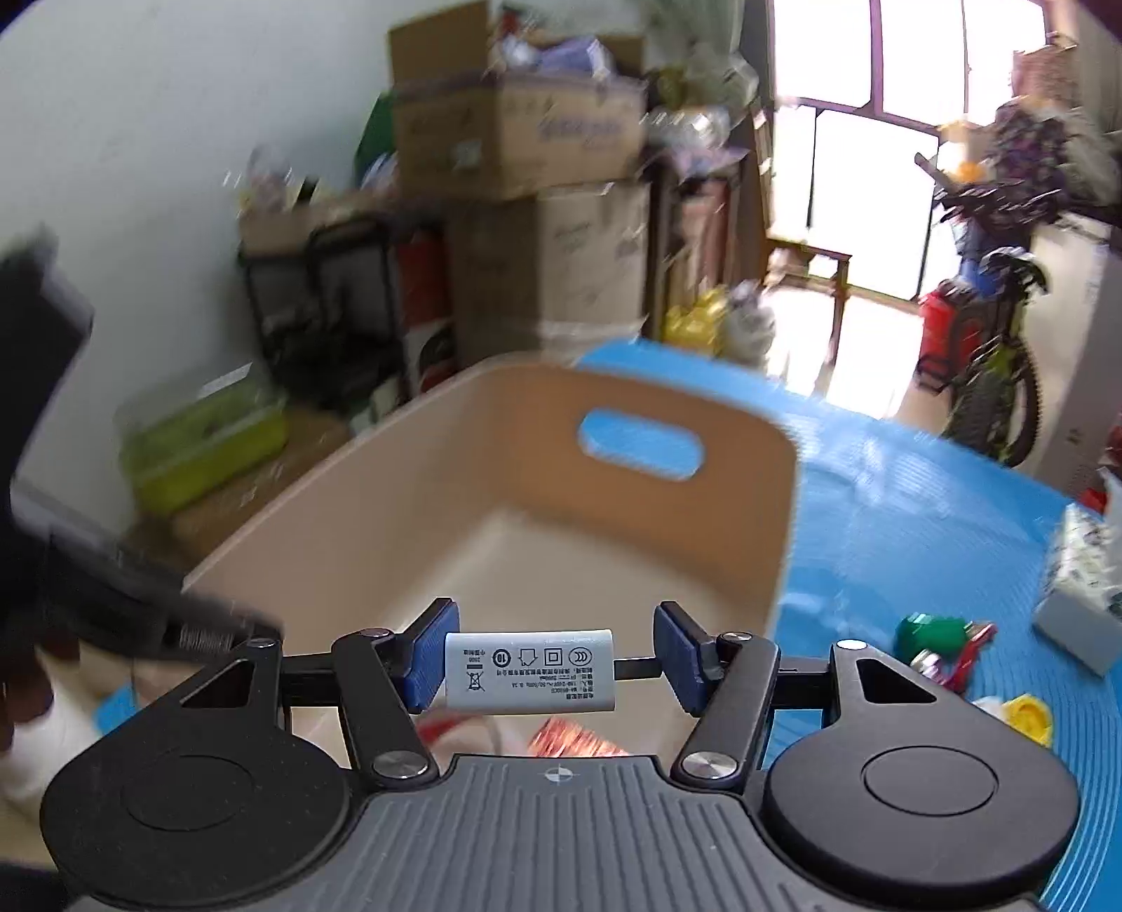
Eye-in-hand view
Of the green bottle @ x=933, y=632 and the white charger @ x=530, y=671, the one farther from the camera is the green bottle.
Measured end to end, the white charger @ x=530, y=671 is approximately 4.0 cm.
Going straight from the green bottle @ x=933, y=632 to the white charger @ x=530, y=671 covers 28.0 cm.
